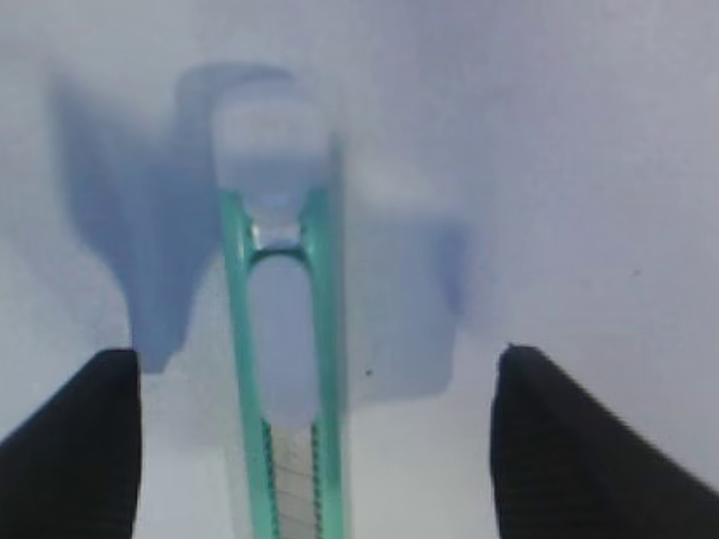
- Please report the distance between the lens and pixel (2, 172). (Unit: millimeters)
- 113 millimeters
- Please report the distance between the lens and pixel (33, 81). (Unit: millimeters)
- 108 millimeters
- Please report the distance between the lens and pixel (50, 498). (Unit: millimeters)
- 82 millimeters
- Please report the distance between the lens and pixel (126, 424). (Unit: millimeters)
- 109 millimeters
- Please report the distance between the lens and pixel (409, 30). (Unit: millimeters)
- 110 millimeters
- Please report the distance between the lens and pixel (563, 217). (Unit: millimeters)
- 126 millimeters
